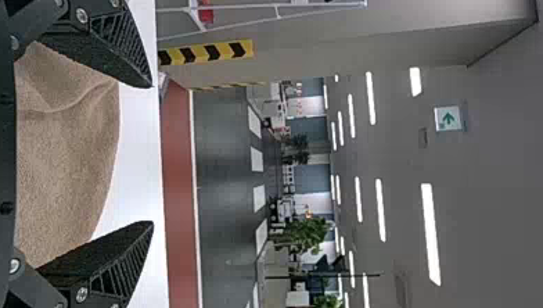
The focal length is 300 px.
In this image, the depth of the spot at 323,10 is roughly 201 cm.
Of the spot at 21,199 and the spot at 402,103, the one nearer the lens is the spot at 21,199.
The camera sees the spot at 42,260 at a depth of 31 cm.
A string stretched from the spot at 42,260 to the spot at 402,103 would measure 491 cm.
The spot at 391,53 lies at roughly 241 cm from the camera.
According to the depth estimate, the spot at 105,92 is 41 cm from the camera.
